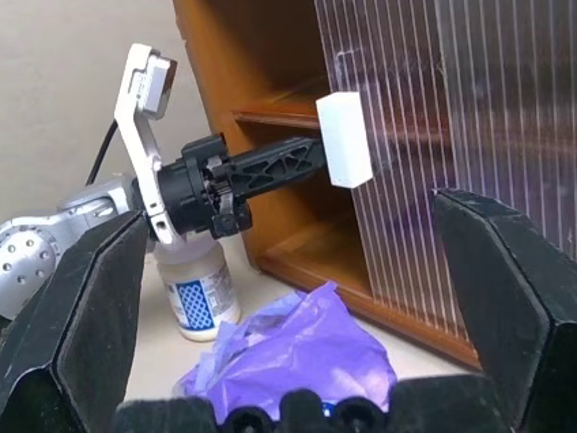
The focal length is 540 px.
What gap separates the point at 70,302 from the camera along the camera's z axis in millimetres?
70

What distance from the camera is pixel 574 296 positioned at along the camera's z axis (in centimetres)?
7.2

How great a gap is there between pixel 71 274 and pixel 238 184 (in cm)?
20.6

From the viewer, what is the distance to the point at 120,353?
82 mm

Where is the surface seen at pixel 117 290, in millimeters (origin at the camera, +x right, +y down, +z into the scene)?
(-27, 12, 84)

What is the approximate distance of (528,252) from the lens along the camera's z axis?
80mm

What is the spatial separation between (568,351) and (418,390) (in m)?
0.020

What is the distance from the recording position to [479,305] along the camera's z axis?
88 mm

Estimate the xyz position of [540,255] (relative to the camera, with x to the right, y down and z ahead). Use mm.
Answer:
(35, 5, 79)

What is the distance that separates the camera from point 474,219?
8.9 centimetres

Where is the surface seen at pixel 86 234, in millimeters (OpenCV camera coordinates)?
(-35, 3, 91)

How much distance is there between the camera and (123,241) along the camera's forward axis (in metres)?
0.088

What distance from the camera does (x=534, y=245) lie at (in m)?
0.081

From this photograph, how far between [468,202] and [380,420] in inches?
1.82

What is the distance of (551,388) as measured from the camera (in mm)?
72
